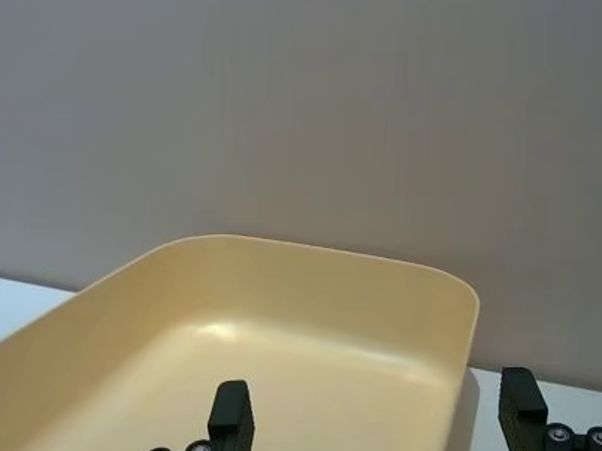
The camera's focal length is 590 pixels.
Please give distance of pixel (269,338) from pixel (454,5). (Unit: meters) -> 0.278 meters
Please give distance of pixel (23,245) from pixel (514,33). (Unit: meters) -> 0.480 meters
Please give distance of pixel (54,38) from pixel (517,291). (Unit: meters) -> 0.392 meters
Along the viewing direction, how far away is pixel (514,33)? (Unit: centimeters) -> 33.8 centimeters
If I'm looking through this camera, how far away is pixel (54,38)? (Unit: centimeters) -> 47.4 centimeters
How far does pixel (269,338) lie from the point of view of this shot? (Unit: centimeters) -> 47.1 centimeters
